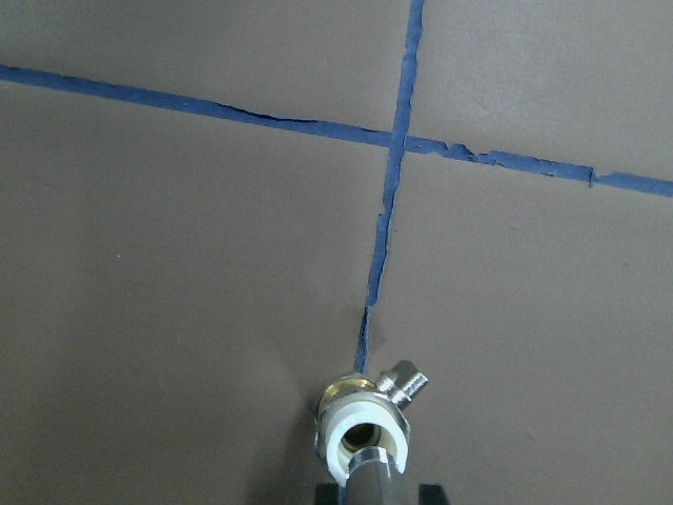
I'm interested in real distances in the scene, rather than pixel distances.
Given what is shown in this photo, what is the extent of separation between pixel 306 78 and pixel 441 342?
187 millimetres

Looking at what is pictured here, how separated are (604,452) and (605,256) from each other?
0.121 meters

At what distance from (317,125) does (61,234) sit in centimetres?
17.0

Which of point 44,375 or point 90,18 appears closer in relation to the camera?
point 44,375

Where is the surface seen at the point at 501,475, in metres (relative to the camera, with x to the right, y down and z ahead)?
(0.098, 0.135, 0.292)

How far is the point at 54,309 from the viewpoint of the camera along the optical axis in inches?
11.49

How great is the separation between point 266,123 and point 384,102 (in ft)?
0.250

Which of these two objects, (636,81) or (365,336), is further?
(636,81)

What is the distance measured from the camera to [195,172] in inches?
11.92

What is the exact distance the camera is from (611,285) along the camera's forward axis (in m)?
0.305

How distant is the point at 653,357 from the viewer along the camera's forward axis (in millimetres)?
302

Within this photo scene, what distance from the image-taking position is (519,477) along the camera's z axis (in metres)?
0.292

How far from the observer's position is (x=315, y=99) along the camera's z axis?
310mm

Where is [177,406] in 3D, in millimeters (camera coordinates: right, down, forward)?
(-96, 93, 289)

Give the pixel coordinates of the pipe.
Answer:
[370, 477]

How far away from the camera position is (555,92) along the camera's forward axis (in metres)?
0.316

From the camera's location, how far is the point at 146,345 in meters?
0.292
